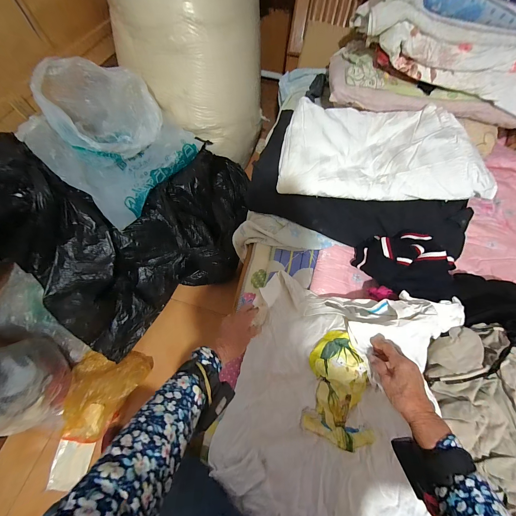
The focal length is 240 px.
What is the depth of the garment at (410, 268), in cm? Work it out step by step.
Opposite edges: (354, 249), (455, 269)
Physical span ≈ 26.3 cm
Span in pixels = √((455 - 354)² + (269 - 249)²) = 103 px
Depth = focal length · physical span / span in pixels = 240 · 26.3 / 103 = 61.3 cm
